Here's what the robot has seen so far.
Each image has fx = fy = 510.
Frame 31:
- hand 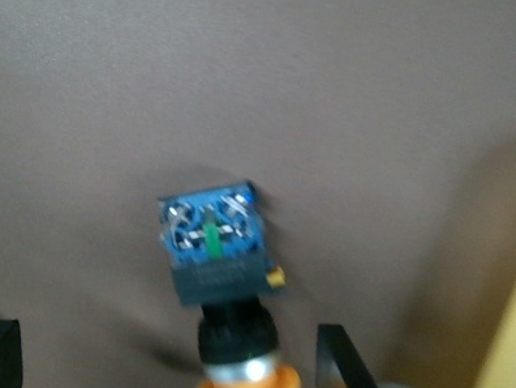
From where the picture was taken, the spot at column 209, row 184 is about 20.5 cm away.
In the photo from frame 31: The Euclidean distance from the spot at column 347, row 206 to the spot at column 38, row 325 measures 13.7 cm.
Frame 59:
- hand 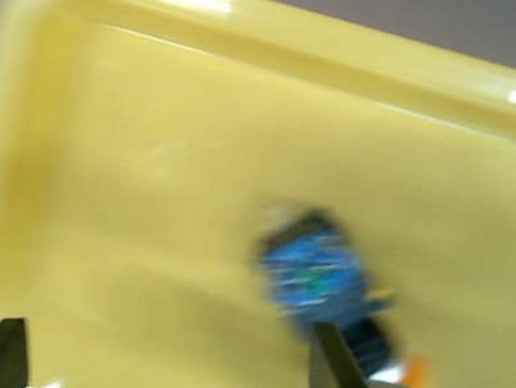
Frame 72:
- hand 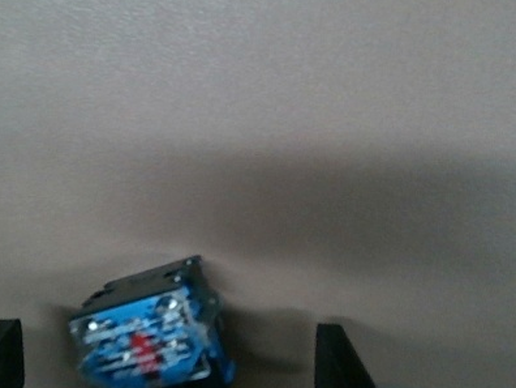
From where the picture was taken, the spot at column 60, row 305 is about 16.0 cm away.
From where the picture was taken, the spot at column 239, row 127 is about 14.9 cm away.
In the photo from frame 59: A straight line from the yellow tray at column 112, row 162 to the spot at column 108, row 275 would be 5.3 cm long.
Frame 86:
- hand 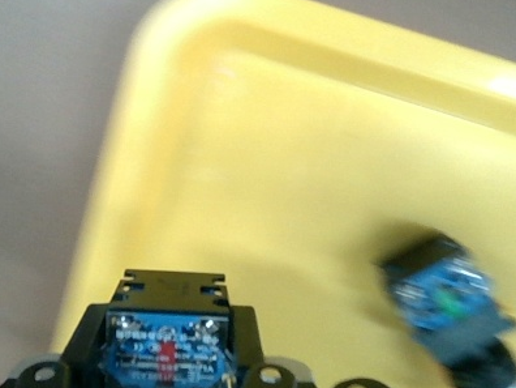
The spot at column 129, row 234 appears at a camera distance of 22.1 cm.
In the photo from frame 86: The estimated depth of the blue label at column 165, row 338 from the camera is 13.1 cm.
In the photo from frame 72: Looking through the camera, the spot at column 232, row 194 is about 15.3 cm away.
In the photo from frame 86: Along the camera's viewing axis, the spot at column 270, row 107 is 22.4 cm out.
